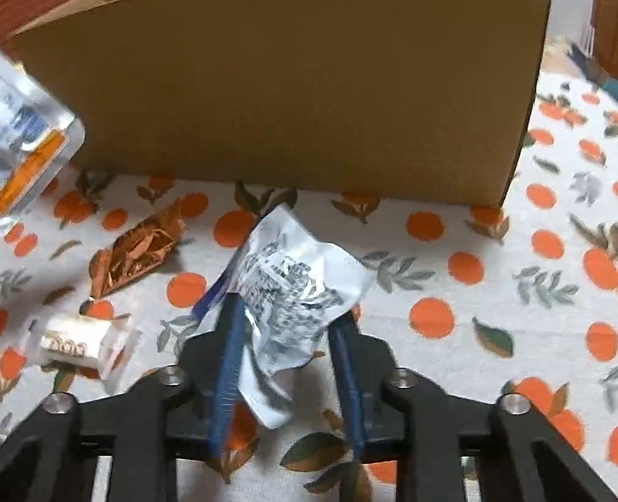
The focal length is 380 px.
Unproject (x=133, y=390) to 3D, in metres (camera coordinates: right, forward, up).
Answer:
(-0.038, 0.073, -0.032)

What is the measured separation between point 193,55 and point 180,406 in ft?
0.505

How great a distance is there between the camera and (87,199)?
23.2cm

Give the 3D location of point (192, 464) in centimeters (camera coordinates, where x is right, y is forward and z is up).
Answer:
(-4.3, 12.6, -8.4)

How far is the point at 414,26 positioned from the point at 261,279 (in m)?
0.113

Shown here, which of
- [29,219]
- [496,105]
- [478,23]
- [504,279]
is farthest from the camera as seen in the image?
[29,219]

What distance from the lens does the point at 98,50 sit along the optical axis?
16.2 cm

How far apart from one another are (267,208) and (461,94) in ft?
0.393

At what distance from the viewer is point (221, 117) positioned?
18.7cm

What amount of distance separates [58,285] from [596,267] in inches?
11.77

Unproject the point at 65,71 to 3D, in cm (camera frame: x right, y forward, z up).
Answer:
(-14.9, 17.7, 10.6)

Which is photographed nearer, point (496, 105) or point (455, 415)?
point (455, 415)

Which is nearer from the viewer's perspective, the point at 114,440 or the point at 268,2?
the point at 114,440

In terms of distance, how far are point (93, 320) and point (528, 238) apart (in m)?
0.222

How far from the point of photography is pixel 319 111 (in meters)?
0.171

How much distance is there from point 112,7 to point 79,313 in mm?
159

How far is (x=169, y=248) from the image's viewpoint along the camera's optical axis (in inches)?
7.20

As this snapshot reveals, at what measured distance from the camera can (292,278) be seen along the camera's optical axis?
0.375ft

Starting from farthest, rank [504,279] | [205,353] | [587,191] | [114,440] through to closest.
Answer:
[587,191]
[504,279]
[205,353]
[114,440]

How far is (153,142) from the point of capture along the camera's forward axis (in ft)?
0.699

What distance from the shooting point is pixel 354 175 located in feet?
0.656

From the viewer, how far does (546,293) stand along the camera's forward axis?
0.518ft

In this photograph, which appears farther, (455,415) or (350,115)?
(350,115)
